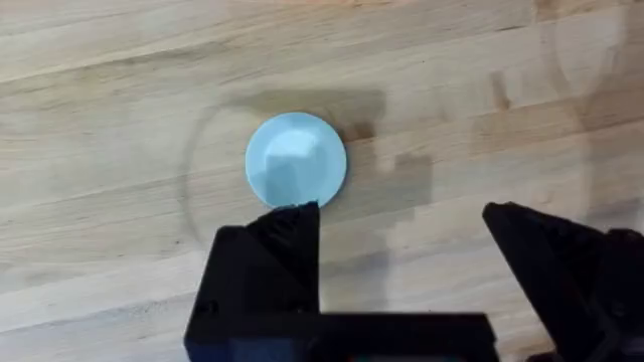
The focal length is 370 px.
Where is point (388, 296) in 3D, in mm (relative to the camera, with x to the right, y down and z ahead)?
(86, 138, 453)

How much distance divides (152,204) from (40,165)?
128 millimetres

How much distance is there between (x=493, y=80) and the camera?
426mm

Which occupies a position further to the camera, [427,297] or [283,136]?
[427,297]

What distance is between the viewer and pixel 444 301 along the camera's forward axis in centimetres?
45.8

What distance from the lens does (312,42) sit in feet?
1.345

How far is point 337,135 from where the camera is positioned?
0.417 metres

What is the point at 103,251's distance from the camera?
42.7 cm

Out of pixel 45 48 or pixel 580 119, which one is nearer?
pixel 45 48

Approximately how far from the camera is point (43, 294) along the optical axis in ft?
1.408

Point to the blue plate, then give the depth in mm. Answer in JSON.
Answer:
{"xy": [297, 160], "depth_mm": 422}

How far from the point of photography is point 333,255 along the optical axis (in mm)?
443

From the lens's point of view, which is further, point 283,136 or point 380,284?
point 380,284

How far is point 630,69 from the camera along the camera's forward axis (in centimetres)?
43.2

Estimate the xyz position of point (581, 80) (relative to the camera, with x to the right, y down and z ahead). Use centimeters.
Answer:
(30.9, -12.2, 43.1)

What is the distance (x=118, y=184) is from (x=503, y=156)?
1.480ft

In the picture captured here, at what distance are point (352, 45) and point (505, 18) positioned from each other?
178 millimetres

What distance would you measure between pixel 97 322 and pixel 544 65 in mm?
609
